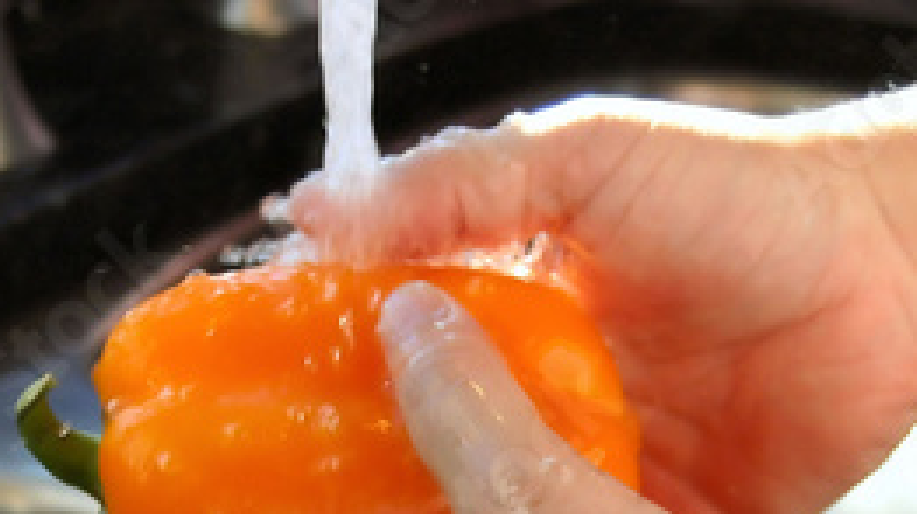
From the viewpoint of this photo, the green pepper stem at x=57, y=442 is 58.5 centimeters away.
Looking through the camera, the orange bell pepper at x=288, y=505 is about 55.7 centimeters away.
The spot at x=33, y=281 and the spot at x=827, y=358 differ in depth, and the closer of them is the spot at x=827, y=358.
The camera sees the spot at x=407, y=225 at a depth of 57.3 centimeters.
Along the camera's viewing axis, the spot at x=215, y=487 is 55.8 centimeters out.
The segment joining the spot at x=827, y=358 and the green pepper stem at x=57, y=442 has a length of 13.3 centimeters.
